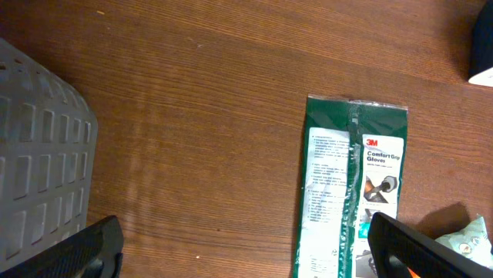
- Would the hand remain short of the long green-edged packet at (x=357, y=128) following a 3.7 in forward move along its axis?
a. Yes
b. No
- a
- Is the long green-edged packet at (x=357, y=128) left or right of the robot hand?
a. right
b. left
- a
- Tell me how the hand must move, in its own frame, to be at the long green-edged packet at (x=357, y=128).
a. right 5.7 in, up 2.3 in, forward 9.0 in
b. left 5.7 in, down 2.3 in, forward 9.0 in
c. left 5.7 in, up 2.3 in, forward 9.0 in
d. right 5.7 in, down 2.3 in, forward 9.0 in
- d
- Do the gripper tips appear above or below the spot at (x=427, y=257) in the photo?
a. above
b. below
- a
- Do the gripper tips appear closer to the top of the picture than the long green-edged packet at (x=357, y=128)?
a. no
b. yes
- a
